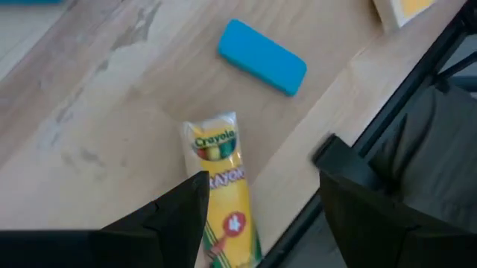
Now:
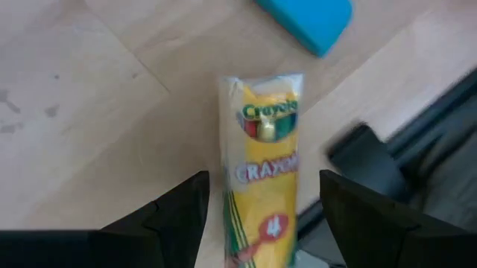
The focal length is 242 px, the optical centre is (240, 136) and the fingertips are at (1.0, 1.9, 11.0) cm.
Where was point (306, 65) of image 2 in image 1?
[284, 102]
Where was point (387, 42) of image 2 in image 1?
[336, 77]
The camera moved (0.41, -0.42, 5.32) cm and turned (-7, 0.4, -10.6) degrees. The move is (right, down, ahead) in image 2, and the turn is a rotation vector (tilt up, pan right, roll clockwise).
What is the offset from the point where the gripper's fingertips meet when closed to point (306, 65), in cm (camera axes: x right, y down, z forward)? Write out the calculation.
Match in image 1: (284, 102)
Lens distortion: small, but the point shifts too little to triangulate reliably
Estimated depth ≈ 11.8 cm
Right of the camera = (x − centre x) × depth ÷ focal length = (306 − 240) × 11.8 ÷ 242 = 3.2 cm
Down from the camera = (y − centre y) × depth ÷ focal length = (65 − 136) × 11.8 ÷ 242 = -3.5 cm
From the fingertips = (right, down, depth) − fingertips = (3.2, -3.5, 11.8) − (1.0, 1.9, 11.0) = (2.2, -5.4, 0.8) cm
Is that point where the fingertips would close? no
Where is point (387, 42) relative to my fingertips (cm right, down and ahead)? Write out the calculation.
Match in image 1: (336, 77)
Lens distortion: small
With the camera's turn undone = (336, 77) rotated by (7, -0.4, 10.6) degrees = (350, 64)
Disparity in x = 350 − 387 = -37 px
Pixels from centre = 350 − 240 = 110 px
Depth = (focal length × move right − pixels from centre × move ahead) ÷ disparity = (242 × 0.41 − 110 × 5.32) ÷ (-37) = (99.22 − 585.2) ÷ (-37) = -485.98 ÷ (-37) = 13.1 cm
Right of the camera = (x − centre x) × depth ÷ focal length = (387 − 240) × 13.1 ÷ 242 = 8.0 cm
Down from the camera = (y − centre y) × depth ÷ focal length = (42 − 136) × 13.1 ÷ 242 = -5.1 cm
From the fingertips = (right, down, depth) − fingertips = (8.0, -5.1, 13.1) − (1.0, 1.9, 11.0) = (7.0, -7.0, 2.1) cm
Is that point where the fingertips would close? no
